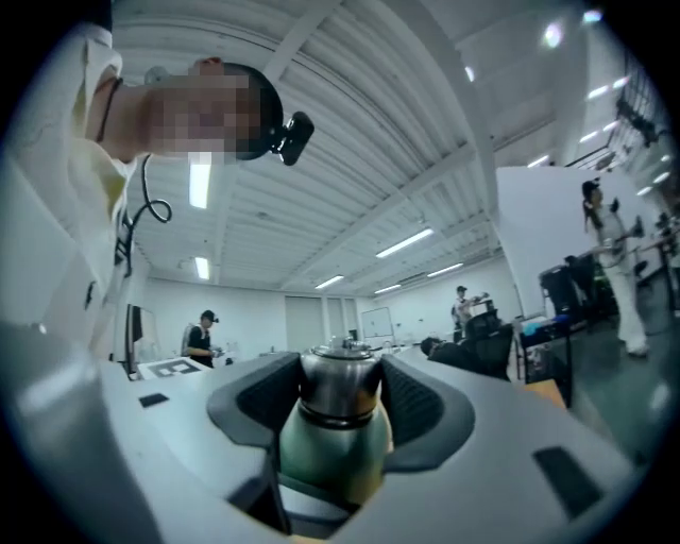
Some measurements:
Q1. What's the depth of the spot at pixel (449, 218) in this frame? No need to be exact.
A1. 2.6 m.

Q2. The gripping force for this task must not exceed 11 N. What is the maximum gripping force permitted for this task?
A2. 11 N

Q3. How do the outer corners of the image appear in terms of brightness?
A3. Dark, almost black

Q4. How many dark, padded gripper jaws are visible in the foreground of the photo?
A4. Two jaws

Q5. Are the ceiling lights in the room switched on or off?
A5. The ceiling lights are switched on.

Q6. how far the lid located at (340, 385) from the spot at pixel (457, 227)
No need to be exact.
A6. 3.6 m.

Q7. Tell me the distance between the spot at pixel (400, 185) and the spot at pixel (449, 218). No need to be exact.
A7. 1.4 m.

